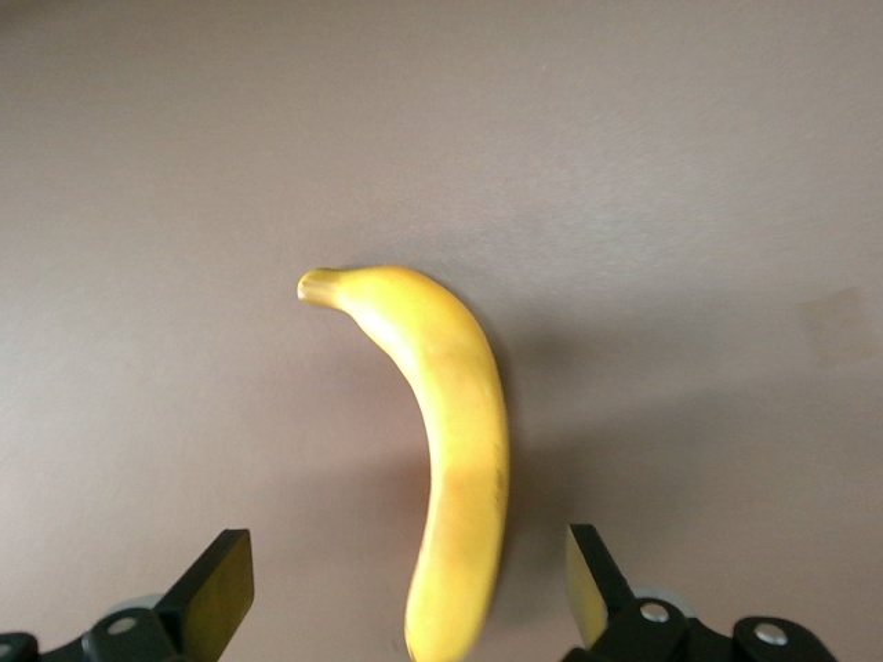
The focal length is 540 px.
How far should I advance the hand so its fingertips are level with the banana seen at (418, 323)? 6.0 cm.
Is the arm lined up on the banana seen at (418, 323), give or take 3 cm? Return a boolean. False
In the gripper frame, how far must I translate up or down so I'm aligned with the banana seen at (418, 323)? Up by 6.3 cm.
